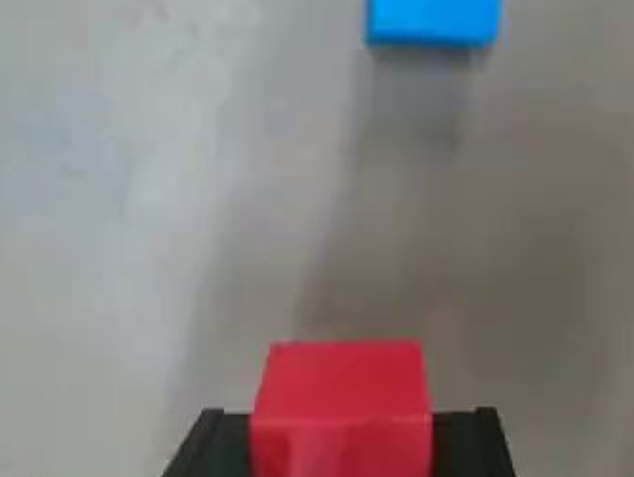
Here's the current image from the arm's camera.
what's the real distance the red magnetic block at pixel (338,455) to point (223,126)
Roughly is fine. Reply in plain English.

Somewhere around 13 centimeters.

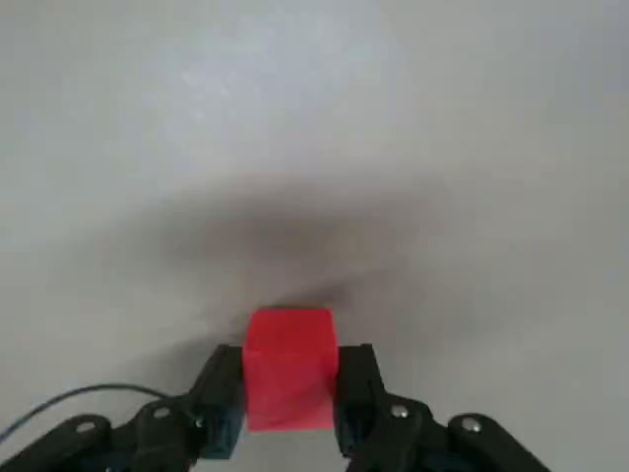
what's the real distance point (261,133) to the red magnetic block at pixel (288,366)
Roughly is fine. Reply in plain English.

Somewhere around 10 centimeters.

